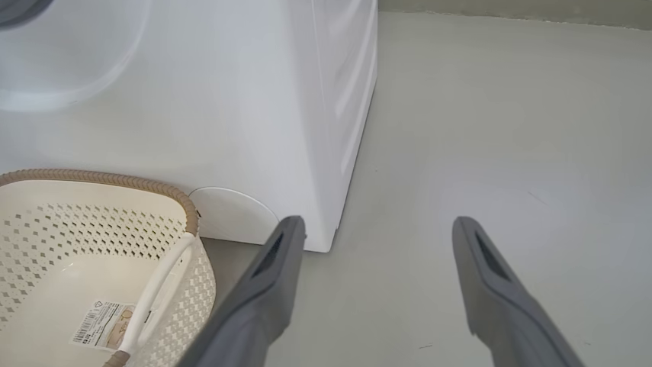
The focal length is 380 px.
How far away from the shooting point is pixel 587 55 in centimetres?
79.9

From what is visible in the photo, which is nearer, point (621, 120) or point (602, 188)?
point (602, 188)

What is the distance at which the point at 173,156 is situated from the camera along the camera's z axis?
0.394 metres

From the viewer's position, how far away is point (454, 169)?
1.975 ft

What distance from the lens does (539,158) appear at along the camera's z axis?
1.961 feet

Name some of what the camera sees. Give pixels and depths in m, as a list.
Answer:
- basket [77,177]: 0.447 m
- white washing machine [221,84]: 0.312 m

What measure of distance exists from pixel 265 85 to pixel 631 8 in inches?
39.96

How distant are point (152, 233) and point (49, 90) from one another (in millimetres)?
185

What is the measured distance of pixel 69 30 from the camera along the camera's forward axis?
0.331 m

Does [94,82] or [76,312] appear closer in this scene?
[94,82]

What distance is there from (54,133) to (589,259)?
653 millimetres

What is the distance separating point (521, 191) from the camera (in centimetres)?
55.3

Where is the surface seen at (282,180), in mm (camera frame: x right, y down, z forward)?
(-43, -4, 384)

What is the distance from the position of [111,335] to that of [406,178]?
447mm

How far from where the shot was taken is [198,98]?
329 mm

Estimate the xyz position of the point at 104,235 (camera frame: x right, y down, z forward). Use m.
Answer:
(-0.284, 0.067, 0.507)

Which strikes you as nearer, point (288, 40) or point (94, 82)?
point (288, 40)

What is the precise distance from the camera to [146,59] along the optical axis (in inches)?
12.28
